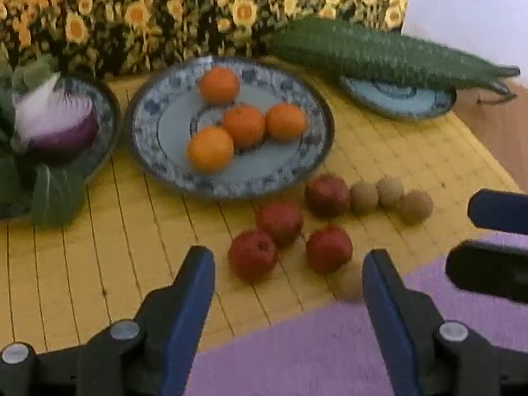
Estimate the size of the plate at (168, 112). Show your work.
Actual span ~ 17.4 cm
Edges: (126, 128), (334, 128)
Span in the image = 334 - 126 = 208 px
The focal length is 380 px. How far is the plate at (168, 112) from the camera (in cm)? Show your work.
Distance from the camera = focal length * actual span / span in the image = 380 * 17.4 / 208 = 31.8 cm
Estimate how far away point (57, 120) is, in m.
0.239
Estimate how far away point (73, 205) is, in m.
0.236
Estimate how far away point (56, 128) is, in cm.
23.4
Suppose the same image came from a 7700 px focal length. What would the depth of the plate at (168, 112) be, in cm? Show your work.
Distance from the camera = focal length * actual span / span in the image = 7700 * 17.4 / 208 = 644.1 cm
